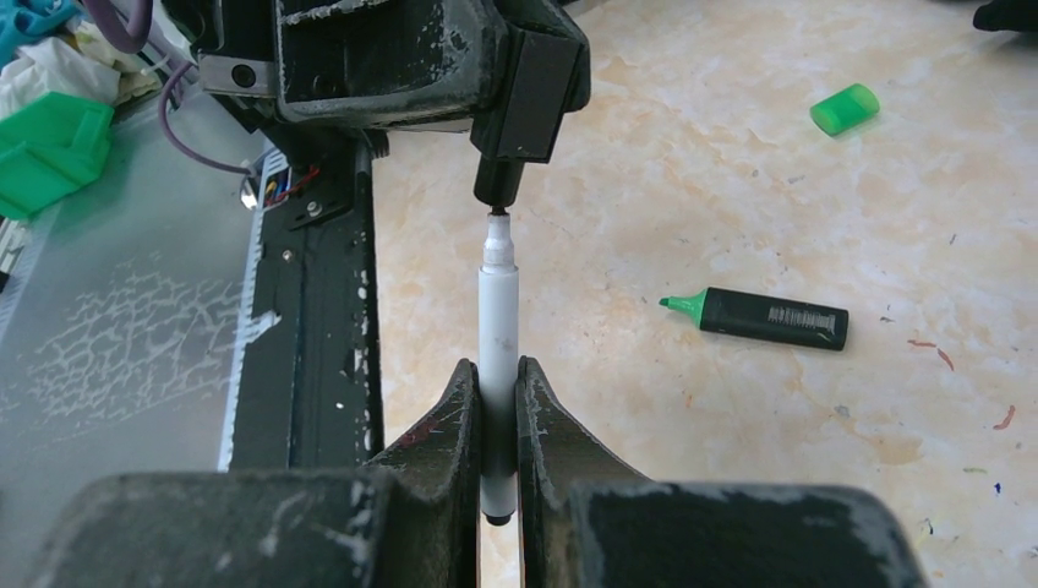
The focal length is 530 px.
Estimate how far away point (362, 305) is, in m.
0.422
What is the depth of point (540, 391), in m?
0.116
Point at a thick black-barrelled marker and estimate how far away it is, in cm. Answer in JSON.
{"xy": [726, 311], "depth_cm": 29.8}
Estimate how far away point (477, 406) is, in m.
0.106
